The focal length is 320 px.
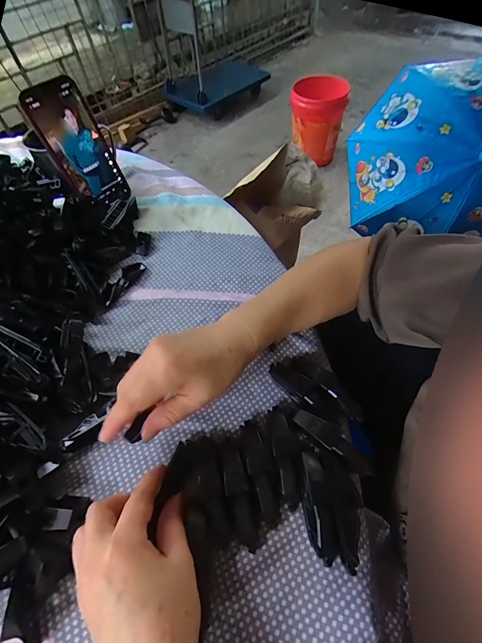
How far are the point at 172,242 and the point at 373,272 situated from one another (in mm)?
266

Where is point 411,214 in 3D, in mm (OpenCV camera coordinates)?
(674, -421, 1249)

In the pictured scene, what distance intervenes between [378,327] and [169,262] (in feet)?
0.88

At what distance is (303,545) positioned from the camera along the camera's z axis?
0.785 feet

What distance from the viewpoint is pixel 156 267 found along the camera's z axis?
1.358 feet

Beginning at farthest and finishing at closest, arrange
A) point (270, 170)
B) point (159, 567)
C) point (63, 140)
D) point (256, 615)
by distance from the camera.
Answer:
point (270, 170)
point (63, 140)
point (256, 615)
point (159, 567)

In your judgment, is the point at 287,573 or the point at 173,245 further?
the point at 173,245

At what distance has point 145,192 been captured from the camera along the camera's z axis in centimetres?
51.9

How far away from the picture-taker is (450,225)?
48.85 inches

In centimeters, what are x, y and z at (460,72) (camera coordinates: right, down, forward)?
(84.0, -95.1, 120.6)

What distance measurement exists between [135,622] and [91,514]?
7.6 centimetres

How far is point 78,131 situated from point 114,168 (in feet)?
0.20

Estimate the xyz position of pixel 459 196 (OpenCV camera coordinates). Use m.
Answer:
(0.806, -0.460, 1.166)

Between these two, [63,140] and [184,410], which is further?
[63,140]

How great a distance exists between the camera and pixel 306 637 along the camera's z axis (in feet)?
0.68

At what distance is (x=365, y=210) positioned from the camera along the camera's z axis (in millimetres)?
1278

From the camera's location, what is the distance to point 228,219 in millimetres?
465

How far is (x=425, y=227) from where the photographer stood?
1261 mm

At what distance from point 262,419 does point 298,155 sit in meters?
0.77

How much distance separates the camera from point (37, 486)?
26.1cm

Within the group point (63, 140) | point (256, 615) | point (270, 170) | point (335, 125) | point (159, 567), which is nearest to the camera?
point (159, 567)

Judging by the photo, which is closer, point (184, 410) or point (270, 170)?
point (184, 410)

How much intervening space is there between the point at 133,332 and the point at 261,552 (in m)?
0.24
